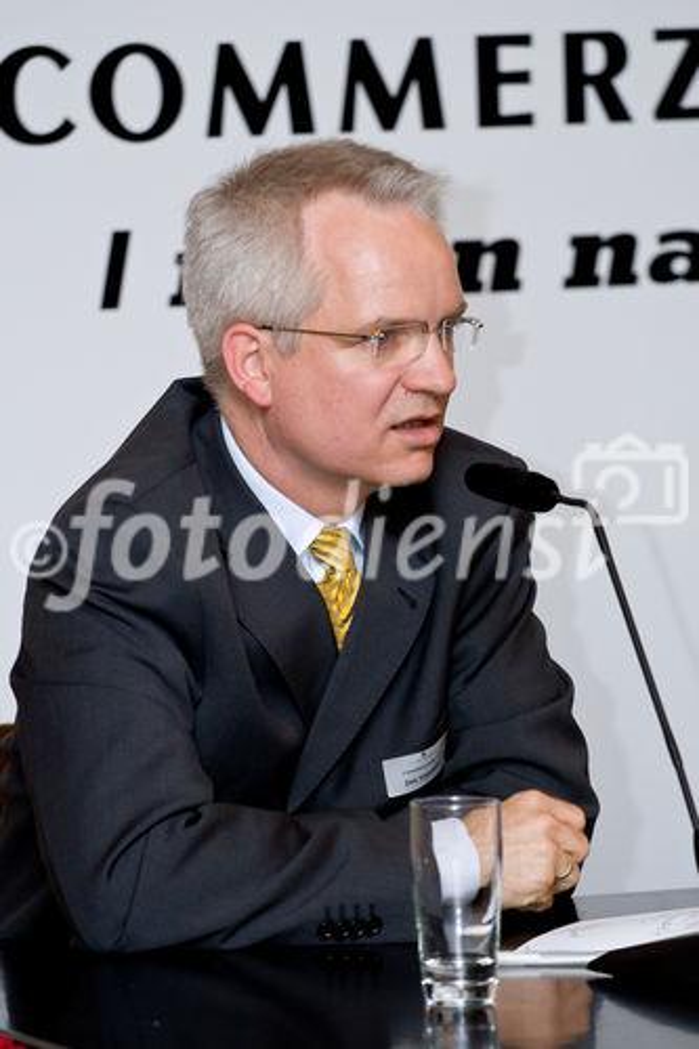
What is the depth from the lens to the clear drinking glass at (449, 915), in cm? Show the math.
Edge pixels: (453, 796), (462, 1009)
Actual size across the line of sight ≈ 12.4 cm
Size in the image = sqrt((462 - 453)^2 + (1009 - 796)^2) = 213 px
Focal length ≈ 6310 px
Depth = focal length * actual size / size in the image = 6310 * 12.4 / 213 = 367.3 cm
